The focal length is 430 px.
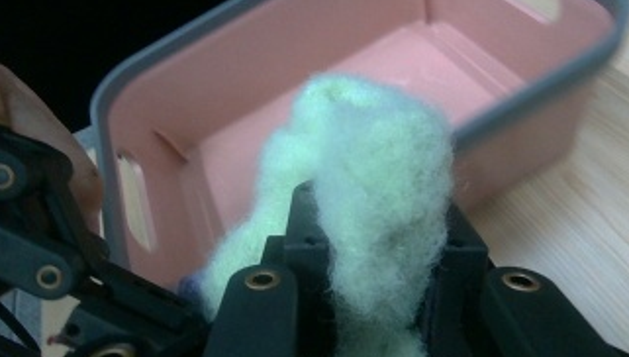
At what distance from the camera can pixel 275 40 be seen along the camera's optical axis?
32.2 cm

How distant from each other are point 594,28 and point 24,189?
0.242m

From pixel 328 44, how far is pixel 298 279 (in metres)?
0.292

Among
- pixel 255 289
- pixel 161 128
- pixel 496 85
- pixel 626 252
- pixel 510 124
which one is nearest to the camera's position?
pixel 255 289

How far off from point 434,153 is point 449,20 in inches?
11.70

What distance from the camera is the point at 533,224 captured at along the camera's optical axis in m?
0.232

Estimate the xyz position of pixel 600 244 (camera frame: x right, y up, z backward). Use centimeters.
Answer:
(14.9, -3.4, -21.5)

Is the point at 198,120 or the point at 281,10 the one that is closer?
the point at 281,10

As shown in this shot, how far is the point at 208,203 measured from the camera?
12.51 inches

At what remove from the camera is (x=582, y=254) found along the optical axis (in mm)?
215

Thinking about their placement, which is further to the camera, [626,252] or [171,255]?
[171,255]

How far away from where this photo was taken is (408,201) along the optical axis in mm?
74

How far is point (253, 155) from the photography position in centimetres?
33.1

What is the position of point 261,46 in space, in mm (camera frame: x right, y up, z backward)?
(-39, 98, -321)

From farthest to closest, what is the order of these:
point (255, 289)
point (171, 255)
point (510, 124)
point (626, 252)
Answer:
point (171, 255)
point (626, 252)
point (510, 124)
point (255, 289)

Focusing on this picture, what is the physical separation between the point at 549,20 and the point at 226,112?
23.2cm

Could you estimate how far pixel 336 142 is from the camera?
81 mm

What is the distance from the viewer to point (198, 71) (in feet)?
1.036

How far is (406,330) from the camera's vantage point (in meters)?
0.082

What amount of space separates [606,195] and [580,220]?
0.021m

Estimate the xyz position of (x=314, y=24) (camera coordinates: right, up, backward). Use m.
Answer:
(0.000, 0.116, -0.327)

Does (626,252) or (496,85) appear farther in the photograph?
(496,85)

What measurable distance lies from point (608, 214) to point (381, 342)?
20.3cm
